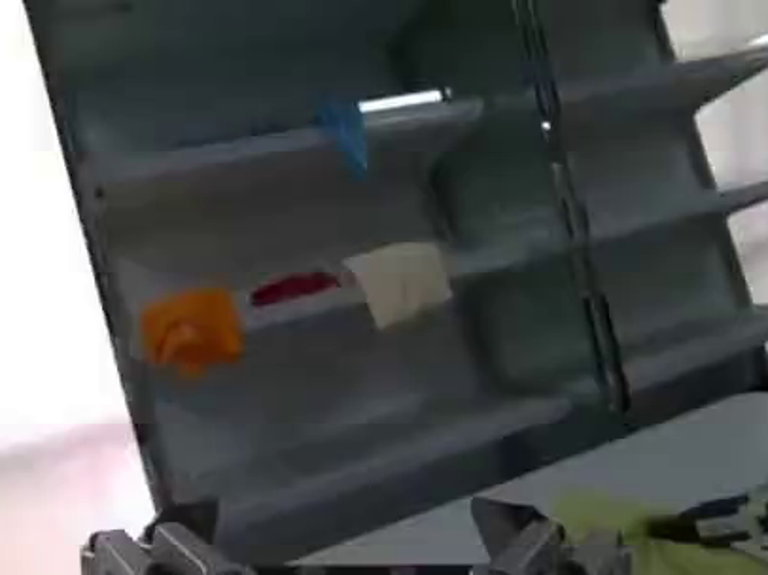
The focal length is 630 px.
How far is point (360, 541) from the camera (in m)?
0.686
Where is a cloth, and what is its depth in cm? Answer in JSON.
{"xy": [401, 277], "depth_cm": 129.9}
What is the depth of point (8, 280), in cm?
164.5
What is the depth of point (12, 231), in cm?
164.9
